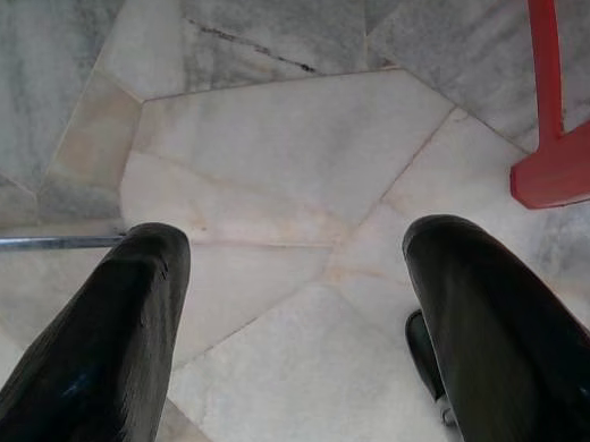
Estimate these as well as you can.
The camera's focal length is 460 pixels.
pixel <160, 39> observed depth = 74.8 cm
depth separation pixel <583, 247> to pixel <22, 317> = 19.4 cm
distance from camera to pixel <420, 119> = 66.5 cm
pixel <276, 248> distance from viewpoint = 71.2 cm
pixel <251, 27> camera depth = 71.3 cm
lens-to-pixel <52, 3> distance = 79.8 cm
